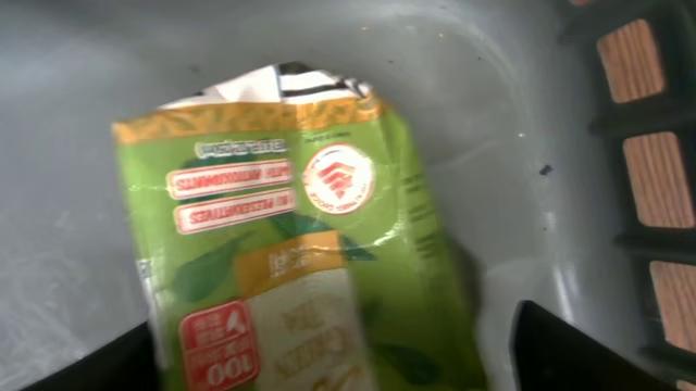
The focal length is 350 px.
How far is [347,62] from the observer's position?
0.356 feet

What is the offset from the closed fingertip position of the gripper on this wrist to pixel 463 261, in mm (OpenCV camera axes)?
(38, -13, 19)

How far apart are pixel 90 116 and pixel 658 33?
0.491 ft

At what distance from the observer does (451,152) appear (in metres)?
0.114

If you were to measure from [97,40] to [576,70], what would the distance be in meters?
0.139

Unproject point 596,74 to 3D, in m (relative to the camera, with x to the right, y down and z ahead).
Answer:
(0.072, -0.035, 0.101)

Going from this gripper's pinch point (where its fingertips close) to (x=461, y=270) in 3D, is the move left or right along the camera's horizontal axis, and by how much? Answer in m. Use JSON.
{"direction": "right", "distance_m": 0.037}

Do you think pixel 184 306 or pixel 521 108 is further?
pixel 521 108

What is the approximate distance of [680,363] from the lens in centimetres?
9.6

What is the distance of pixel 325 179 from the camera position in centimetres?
7.0

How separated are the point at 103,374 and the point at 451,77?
0.116m

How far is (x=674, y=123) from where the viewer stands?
0.087 meters

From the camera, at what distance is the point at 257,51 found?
0.343ft

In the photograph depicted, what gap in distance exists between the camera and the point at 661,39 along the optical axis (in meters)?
0.085

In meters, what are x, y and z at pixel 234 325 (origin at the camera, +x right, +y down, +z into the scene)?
(-0.021, 0.023, 0.063)

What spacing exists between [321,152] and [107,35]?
7.6 cm

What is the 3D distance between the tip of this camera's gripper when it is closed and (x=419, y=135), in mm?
61

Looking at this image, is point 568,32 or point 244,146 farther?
point 568,32

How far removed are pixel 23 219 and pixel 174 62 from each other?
60mm

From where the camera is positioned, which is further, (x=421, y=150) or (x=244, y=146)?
(x=421, y=150)

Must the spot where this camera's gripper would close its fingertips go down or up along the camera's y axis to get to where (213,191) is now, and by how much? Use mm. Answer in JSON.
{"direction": "up", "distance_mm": 35}

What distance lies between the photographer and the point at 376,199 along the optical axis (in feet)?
0.235

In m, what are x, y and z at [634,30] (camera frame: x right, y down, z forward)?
(0.074, -0.043, 0.090)

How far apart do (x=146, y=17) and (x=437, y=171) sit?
0.096 metres

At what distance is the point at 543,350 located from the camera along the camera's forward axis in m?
0.073
